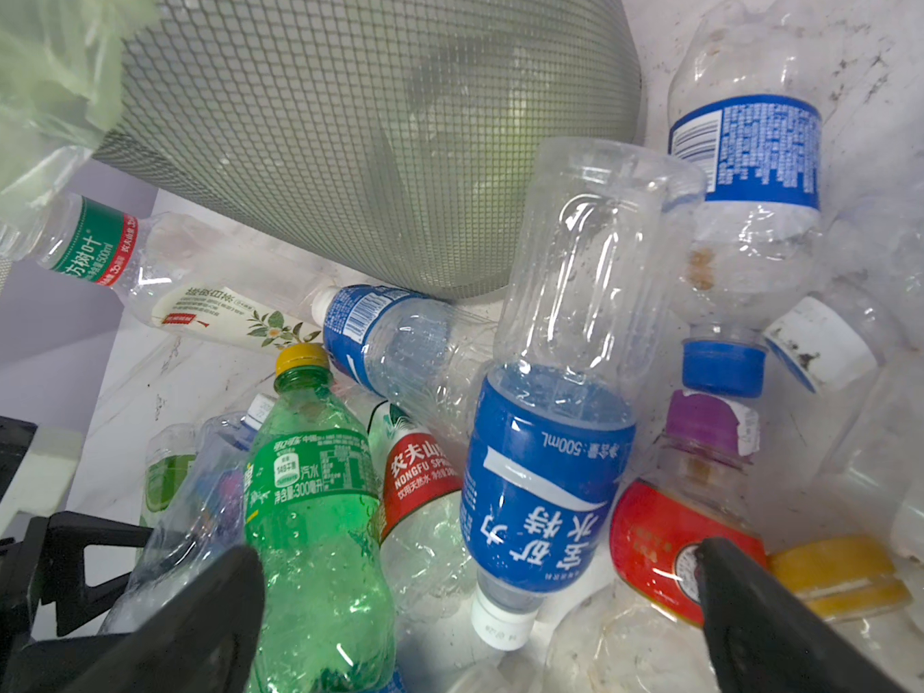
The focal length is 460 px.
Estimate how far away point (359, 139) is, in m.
0.163
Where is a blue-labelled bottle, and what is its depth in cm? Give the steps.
Position in the image: (541, 494)
Edges: (487, 642), (629, 145)
Size in the image = √((629 - 487)² + (642 - 145)²) = 517 px
Physical size ≈ 21.0 cm
Distance = focal length × physical size / size in the image = 460 × 21.0 / 517 = 18.7 cm
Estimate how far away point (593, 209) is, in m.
0.168
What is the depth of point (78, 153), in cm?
12.6
